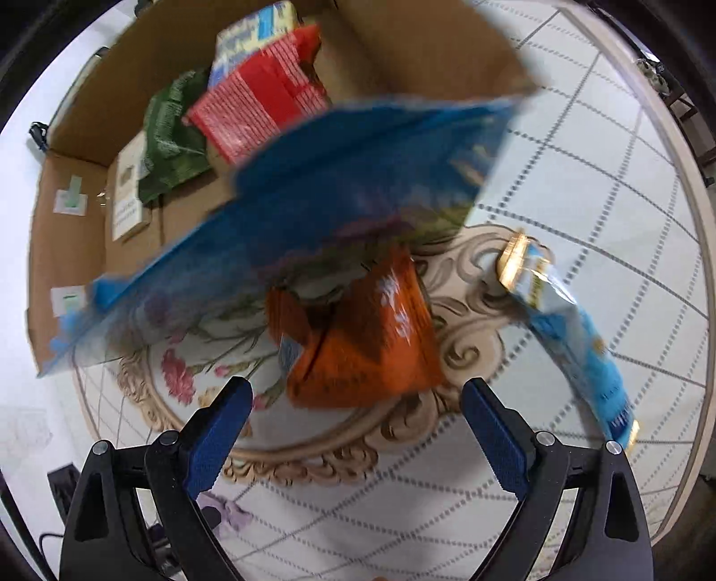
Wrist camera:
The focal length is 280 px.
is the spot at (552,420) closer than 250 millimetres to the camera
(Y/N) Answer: Y.
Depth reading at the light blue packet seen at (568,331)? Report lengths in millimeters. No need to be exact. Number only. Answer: 107
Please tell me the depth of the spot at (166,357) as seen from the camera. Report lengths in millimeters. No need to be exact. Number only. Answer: 181
